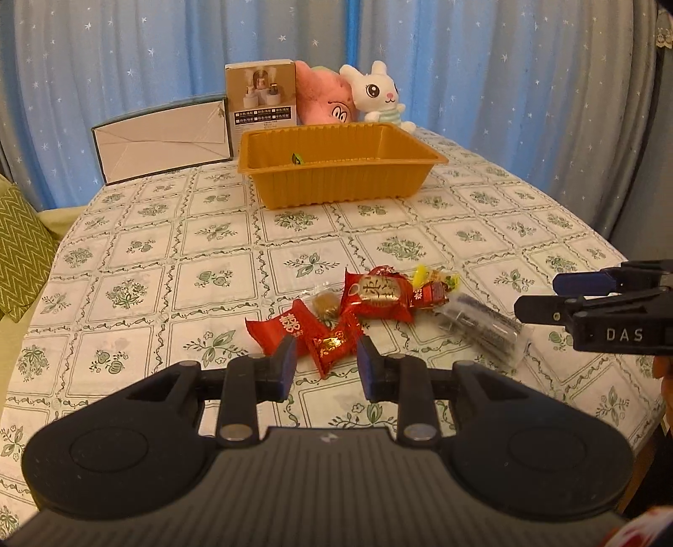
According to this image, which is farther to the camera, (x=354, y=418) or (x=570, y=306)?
(x=354, y=418)

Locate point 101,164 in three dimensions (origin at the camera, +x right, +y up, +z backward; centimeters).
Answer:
(-44.7, 20.0, -47.5)

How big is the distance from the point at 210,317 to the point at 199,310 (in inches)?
0.60

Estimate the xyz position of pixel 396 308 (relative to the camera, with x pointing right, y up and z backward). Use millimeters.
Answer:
(55, -34, -250)

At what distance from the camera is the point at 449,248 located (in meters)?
0.35

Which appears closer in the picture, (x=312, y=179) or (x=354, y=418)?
(x=354, y=418)

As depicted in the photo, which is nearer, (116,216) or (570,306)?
(570,306)

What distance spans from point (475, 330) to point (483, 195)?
31.8cm

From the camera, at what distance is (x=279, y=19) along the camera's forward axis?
0.65 metres

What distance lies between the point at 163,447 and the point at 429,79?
1.00 metres

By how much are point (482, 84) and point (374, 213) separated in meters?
0.76

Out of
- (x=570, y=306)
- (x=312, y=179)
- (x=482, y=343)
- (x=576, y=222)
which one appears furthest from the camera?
(x=576, y=222)

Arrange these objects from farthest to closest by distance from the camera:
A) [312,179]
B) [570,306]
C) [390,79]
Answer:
[390,79]
[312,179]
[570,306]

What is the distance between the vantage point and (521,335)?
0.22 meters

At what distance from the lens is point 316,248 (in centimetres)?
34.6

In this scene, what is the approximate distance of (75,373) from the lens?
0.652 ft

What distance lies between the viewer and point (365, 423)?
0.629 feet

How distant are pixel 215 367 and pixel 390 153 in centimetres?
45.4

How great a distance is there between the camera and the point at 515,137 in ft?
2.75

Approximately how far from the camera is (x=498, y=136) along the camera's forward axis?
857 millimetres

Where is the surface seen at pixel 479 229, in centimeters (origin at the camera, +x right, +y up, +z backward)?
(20.1, 4.9, -38.2)

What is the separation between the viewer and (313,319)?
24.5cm

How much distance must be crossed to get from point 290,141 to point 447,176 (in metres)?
0.28
